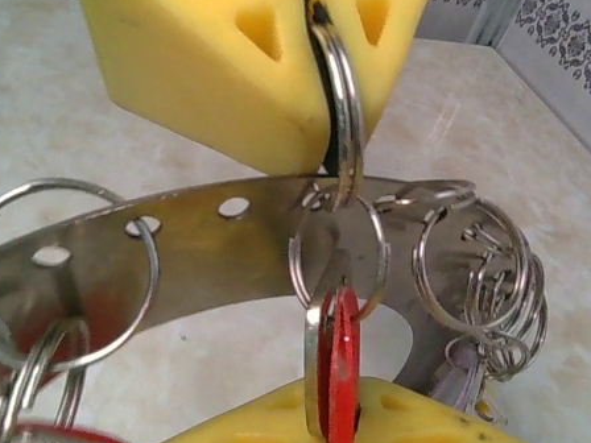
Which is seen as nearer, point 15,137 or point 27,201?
point 27,201

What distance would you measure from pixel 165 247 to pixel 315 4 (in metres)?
0.060

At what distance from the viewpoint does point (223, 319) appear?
35.0 centimetres

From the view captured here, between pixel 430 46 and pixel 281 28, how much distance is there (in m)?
0.740

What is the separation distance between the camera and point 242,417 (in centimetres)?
7.7

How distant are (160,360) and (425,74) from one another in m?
0.508

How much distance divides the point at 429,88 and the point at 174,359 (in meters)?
0.473

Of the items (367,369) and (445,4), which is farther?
(445,4)

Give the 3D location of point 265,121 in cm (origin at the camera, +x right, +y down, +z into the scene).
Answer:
(-0.4, -1.2, 6.4)

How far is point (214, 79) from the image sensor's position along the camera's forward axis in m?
0.062

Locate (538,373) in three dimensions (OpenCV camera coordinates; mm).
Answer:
(182, 114, 376)

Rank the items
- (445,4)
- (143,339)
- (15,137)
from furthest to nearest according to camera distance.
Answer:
(445,4) > (15,137) > (143,339)

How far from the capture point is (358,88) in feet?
0.200

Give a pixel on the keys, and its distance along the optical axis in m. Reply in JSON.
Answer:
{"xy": [337, 392], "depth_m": 0.061}

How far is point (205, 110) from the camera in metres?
0.069

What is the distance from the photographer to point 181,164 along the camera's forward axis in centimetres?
44.4

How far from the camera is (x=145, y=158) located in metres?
0.437

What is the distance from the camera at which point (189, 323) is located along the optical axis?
343 millimetres

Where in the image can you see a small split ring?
(341, 106)
